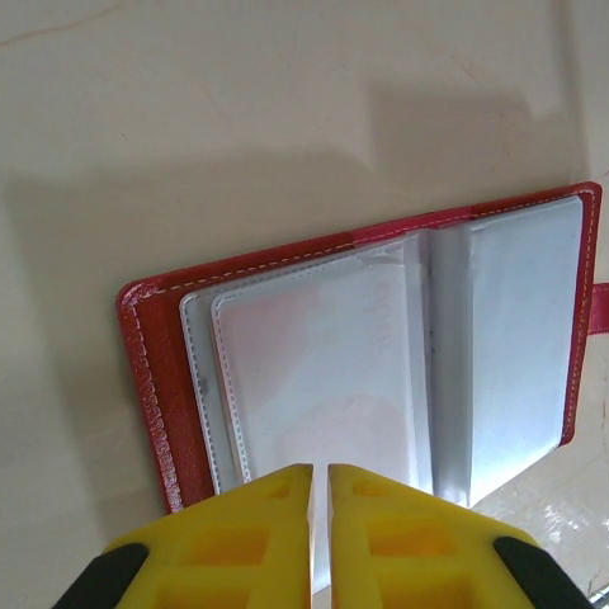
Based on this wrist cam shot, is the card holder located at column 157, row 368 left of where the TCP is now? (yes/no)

Yes.

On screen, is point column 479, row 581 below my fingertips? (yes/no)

Yes.

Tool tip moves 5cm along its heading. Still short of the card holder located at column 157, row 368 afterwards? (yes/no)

No.

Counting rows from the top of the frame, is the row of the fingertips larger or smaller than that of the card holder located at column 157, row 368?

Larger.

